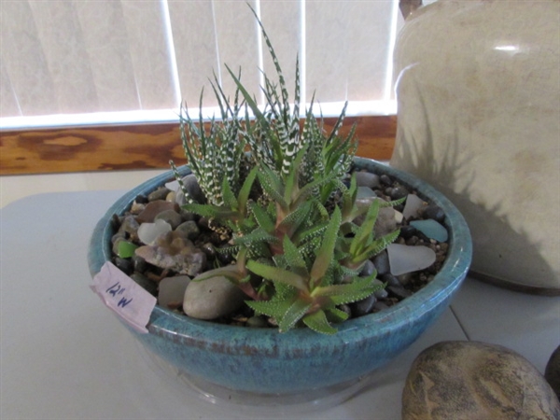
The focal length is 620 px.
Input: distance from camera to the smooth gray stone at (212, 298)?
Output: About 48.5 cm.
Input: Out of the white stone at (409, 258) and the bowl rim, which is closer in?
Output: Closer: the bowl rim
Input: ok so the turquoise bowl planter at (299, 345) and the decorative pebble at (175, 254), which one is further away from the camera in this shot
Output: The decorative pebble, I'd say.
